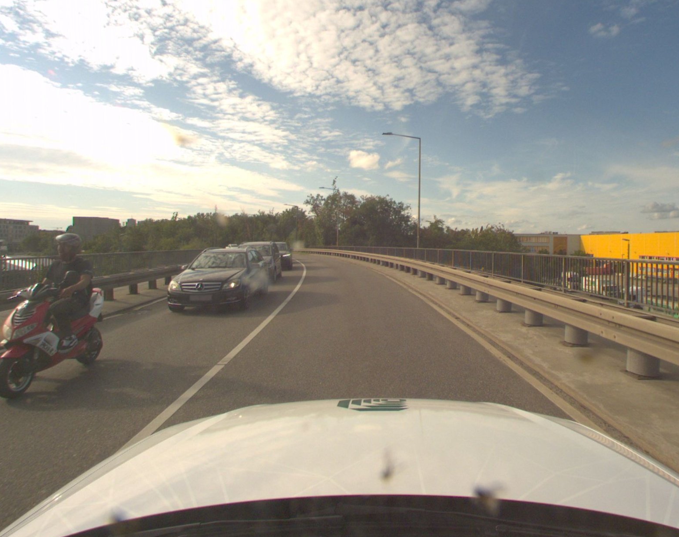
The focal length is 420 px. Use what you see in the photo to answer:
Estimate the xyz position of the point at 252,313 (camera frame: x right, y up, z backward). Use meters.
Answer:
(-1.89, -0.95, -9.48)

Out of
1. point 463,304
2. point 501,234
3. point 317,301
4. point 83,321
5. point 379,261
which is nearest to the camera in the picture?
point 83,321

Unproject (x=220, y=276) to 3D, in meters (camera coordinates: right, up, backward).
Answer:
(-2.64, -0.17, -9.66)

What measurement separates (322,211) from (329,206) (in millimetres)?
1987

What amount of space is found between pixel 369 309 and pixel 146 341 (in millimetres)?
4380

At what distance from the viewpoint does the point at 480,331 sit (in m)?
6.92

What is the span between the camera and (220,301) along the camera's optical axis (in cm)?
964

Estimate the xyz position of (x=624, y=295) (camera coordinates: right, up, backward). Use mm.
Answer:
(5961, -566, -8476)

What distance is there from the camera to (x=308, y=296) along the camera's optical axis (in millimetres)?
12109

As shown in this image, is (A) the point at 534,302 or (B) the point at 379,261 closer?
(A) the point at 534,302

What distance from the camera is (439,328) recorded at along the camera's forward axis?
285 inches

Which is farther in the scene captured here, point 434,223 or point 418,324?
point 434,223

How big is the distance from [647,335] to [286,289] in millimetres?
11338

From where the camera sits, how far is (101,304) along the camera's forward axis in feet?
19.2

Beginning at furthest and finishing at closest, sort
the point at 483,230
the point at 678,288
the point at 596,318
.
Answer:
the point at 483,230 → the point at 678,288 → the point at 596,318

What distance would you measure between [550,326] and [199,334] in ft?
19.3

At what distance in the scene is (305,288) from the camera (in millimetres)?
14360

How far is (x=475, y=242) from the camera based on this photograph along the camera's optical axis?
5902cm

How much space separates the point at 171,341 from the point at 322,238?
5818cm

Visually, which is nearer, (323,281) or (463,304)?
(463,304)

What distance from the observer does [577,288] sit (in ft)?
33.6

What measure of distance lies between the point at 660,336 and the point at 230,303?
816 centimetres

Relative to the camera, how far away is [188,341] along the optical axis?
7057mm
